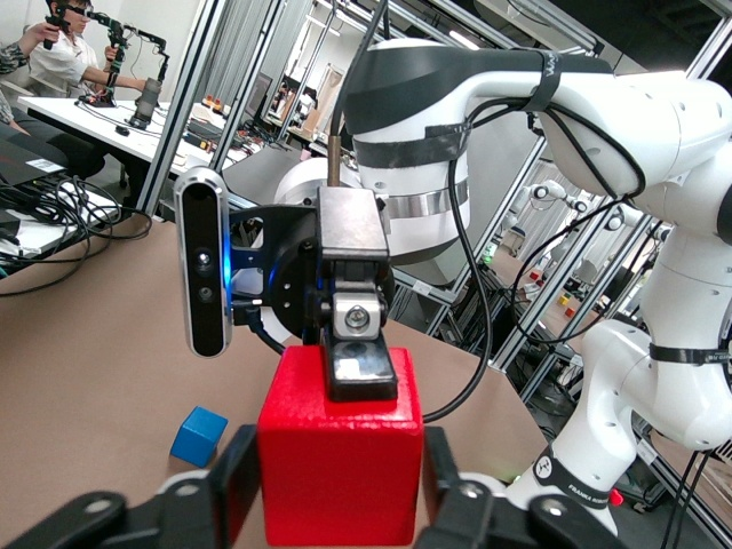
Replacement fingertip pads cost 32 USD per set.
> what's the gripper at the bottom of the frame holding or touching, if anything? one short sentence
It has a red cube between its fingers.
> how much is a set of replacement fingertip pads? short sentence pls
A set costs 32 USD.
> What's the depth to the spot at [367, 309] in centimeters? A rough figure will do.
About 15 centimetres.
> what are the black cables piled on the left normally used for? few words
Carrying power or data
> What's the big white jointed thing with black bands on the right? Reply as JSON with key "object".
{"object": "robot arm"}
